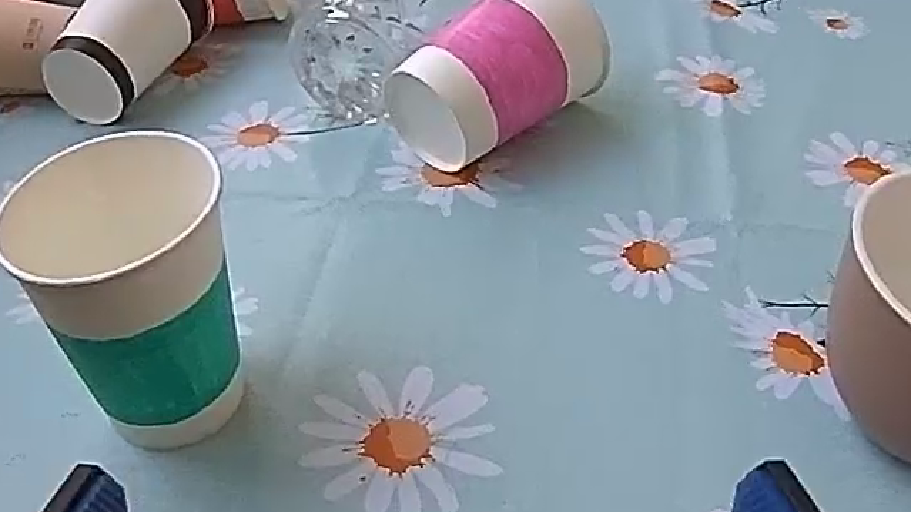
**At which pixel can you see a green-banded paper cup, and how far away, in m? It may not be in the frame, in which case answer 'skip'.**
(x=136, y=290), 0.243 m

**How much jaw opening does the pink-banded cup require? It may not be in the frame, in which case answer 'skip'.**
About 0.063 m.

